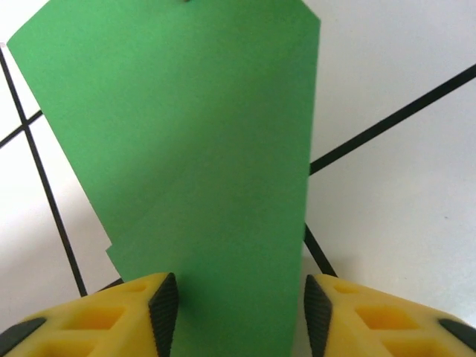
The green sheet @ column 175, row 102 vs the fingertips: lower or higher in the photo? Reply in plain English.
The green sheet @ column 175, row 102 is higher in the photo.
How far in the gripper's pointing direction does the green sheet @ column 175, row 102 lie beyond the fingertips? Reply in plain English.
Counting only the direction the gripper points, the green sheet @ column 175, row 102 is ahead of the jaw tips by 6.1 centimeters.
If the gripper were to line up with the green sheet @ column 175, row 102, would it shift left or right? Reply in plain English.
Relative to the end effector, the green sheet @ column 175, row 102 falls on the left.
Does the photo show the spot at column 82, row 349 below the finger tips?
Yes.
